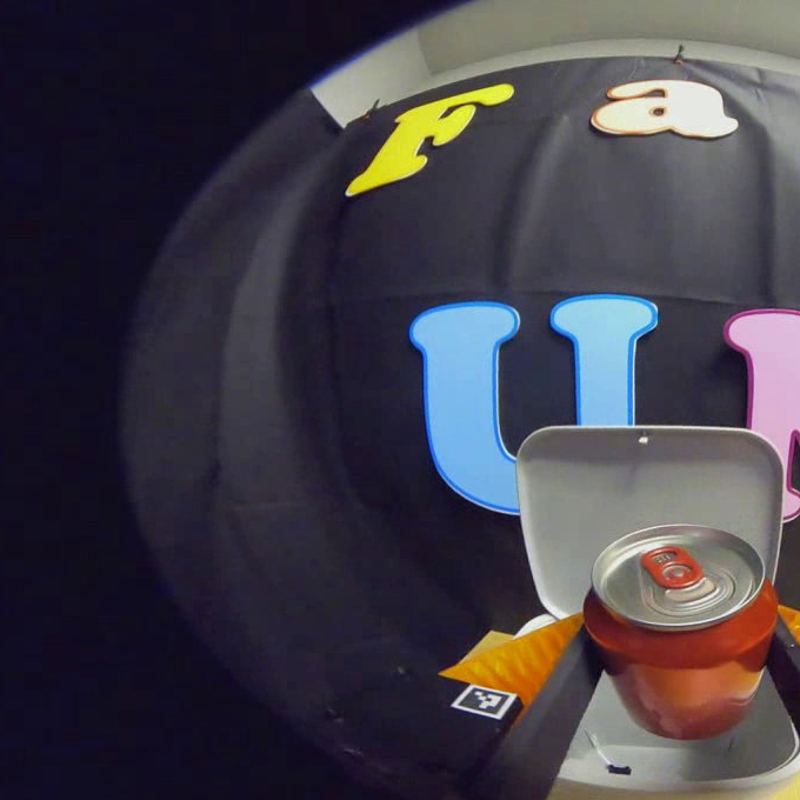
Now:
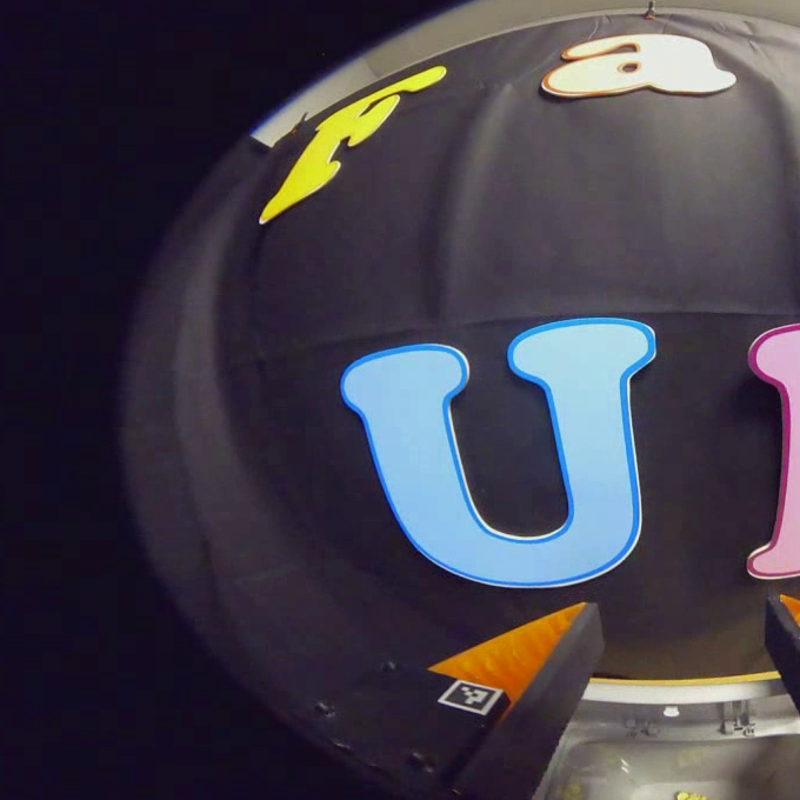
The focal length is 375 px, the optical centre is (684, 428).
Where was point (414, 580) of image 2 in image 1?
[421, 515]
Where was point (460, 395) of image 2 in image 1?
[509, 341]
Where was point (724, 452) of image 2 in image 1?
[701, 403]
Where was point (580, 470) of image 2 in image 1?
[589, 407]
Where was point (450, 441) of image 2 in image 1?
[493, 375]
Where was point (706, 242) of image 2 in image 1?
[701, 250]
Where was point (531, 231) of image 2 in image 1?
[578, 232]
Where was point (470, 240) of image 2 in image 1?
[531, 234]
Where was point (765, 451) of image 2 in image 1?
[734, 405]
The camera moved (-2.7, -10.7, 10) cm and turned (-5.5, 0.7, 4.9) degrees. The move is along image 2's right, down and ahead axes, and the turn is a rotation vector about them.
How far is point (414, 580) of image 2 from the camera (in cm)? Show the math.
In image 1: (421, 515)
Lens distortion: too large to triangulate
Estimated depth ≈ 36.9 cm
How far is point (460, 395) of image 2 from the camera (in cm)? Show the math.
In image 1: (509, 341)
Lens distortion: too large to triangulate
Estimated depth ≈ 31.4 cm
